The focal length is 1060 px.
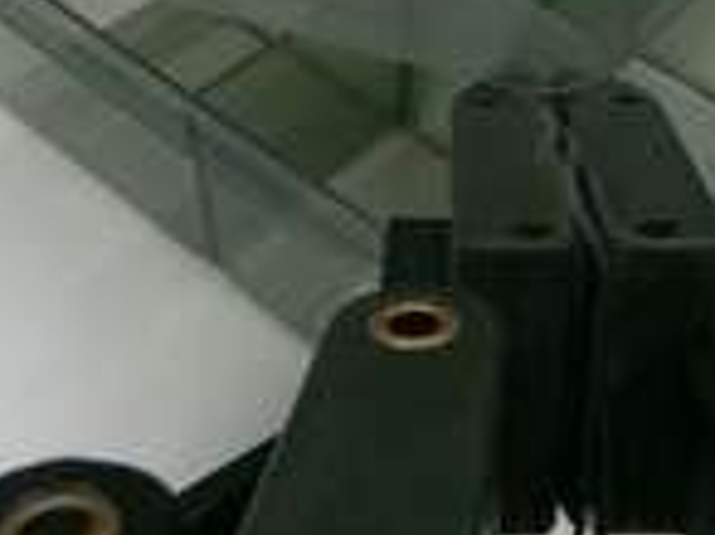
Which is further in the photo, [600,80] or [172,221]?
[172,221]

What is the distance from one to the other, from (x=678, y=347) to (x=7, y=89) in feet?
0.49

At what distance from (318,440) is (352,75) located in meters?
0.14

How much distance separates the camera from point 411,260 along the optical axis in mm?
93

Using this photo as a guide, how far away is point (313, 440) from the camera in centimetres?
6.6

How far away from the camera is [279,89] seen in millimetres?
198

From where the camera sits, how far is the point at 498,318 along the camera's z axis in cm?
7.6

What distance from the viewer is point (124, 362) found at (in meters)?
0.17

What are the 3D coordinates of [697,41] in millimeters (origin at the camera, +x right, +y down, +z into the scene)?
(71, -47, 210)

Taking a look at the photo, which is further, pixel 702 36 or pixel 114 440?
pixel 702 36

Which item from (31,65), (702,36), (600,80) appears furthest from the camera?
(702,36)

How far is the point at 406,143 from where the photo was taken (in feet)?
0.64

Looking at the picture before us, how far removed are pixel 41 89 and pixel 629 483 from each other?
0.13 m

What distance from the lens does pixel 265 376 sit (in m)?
0.17

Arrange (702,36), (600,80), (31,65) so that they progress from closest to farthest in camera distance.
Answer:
1. (600,80)
2. (31,65)
3. (702,36)

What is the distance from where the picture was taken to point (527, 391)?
83mm

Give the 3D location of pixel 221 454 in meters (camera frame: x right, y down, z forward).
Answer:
(-0.019, 0.027, 0.159)

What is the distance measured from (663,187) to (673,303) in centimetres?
1.2

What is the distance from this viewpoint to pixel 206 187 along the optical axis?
0.16 m

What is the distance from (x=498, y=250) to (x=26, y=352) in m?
0.11

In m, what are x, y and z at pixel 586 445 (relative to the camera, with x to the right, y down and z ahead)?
(0.019, 0.015, 0.087)

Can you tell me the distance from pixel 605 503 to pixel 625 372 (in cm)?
1.2
